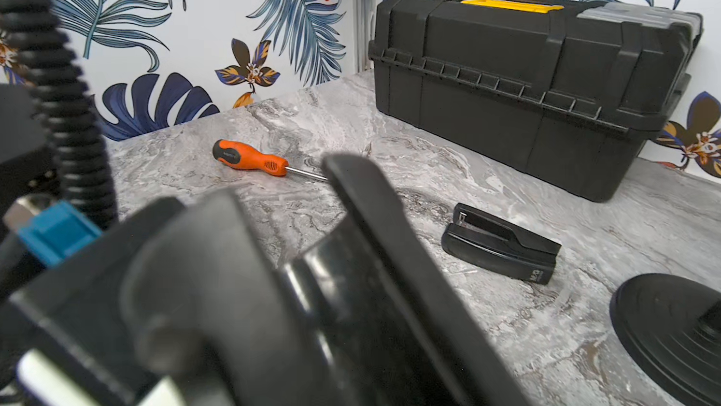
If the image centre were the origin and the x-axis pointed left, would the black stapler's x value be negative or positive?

Negative

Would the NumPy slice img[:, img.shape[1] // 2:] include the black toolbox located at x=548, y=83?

Yes

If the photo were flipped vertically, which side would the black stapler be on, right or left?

Right

